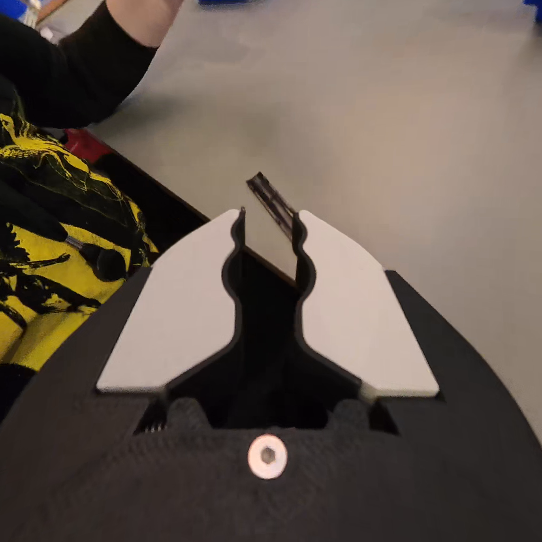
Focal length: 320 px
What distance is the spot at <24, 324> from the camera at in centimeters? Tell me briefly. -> Around 26.2 cm.
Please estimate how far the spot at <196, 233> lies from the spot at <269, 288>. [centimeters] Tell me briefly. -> Somewhere around 21.5 cm.
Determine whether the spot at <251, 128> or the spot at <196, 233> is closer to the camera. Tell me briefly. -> The spot at <196, 233>, I think.
